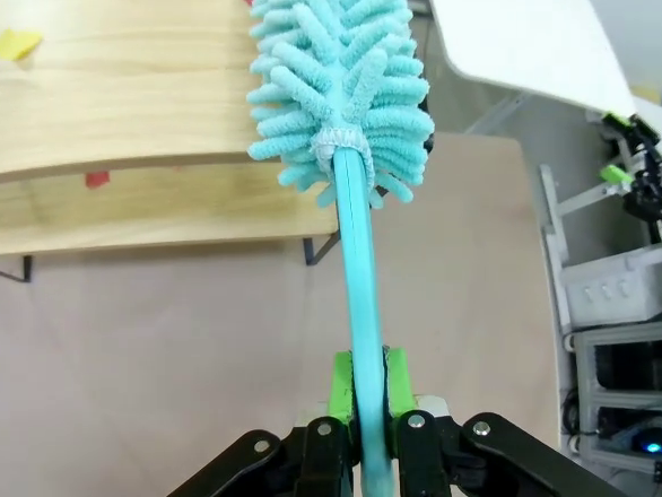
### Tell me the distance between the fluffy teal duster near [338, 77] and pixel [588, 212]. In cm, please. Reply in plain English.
A string stretched from the fluffy teal duster near [338, 77] to pixel [588, 212] would measure 231.2 cm.

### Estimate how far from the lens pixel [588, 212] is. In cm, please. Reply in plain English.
Measured from the camera, pixel [588, 212] is 195.6 cm away.

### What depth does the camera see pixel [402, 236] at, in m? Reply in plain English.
The estimated depth of pixel [402, 236] from the camera is 0.582 m.

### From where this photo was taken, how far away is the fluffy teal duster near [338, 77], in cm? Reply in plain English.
Relative to the camera, the fluffy teal duster near [338, 77] sits at a depth of 13.4 cm.

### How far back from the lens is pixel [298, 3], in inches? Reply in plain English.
The depth of pixel [298, 3] is 5.4 in.

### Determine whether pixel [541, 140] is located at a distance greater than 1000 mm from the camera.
Yes.

